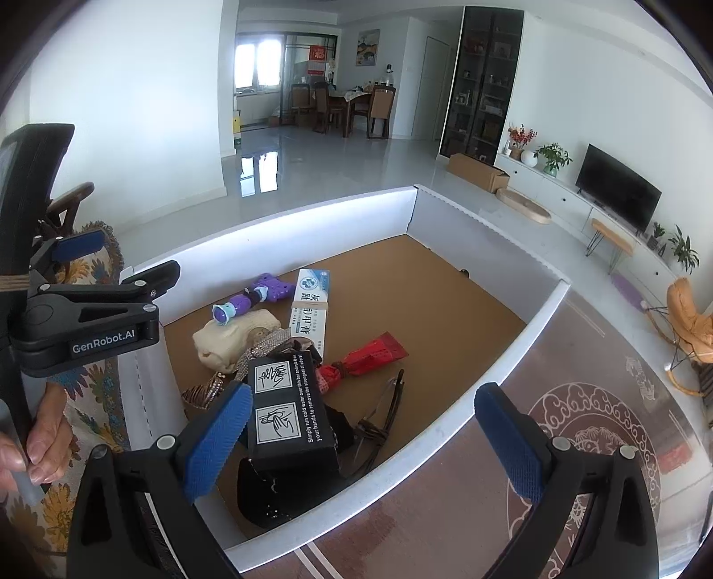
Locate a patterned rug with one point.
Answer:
[602, 428]

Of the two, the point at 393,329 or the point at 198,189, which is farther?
the point at 198,189

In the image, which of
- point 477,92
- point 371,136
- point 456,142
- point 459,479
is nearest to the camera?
point 459,479

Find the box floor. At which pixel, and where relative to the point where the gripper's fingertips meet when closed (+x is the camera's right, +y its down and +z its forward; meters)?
(428, 285), offset (0.104, -0.069, 0.284)

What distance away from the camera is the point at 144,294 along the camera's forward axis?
117mm

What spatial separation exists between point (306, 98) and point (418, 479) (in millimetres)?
5325

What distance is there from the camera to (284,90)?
367.4cm

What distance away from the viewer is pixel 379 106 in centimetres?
344.4

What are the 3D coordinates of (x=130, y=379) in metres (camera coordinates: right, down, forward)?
(-0.189, 0.060, 0.162)

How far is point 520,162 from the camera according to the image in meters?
2.365

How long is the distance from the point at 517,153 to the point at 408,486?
3428 millimetres

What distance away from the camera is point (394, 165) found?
2785 mm

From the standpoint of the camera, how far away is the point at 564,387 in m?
0.269

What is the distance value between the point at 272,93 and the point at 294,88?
1.339 feet

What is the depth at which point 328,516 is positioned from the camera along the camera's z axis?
0.120 m

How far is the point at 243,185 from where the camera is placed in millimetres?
2078

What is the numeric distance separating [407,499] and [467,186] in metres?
3.091

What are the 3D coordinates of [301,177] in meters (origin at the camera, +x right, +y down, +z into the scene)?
(-0.524, -1.160, 2.241)

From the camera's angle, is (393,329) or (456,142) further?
(456,142)
